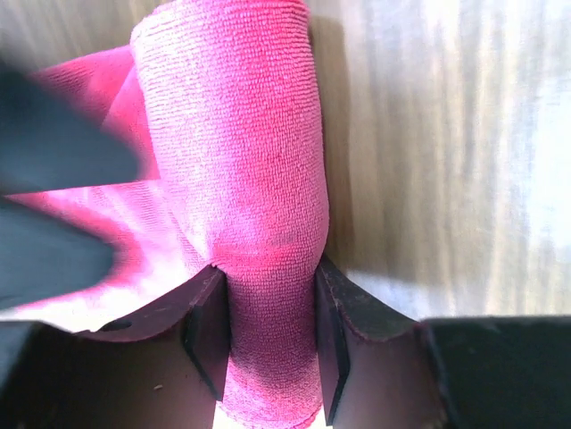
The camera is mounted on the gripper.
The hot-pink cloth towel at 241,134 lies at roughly 105 millimetres from the camera.
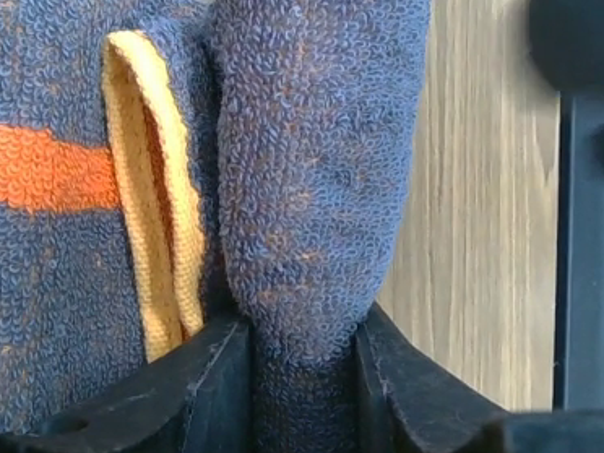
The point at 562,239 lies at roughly 307 millimetres from the camera.
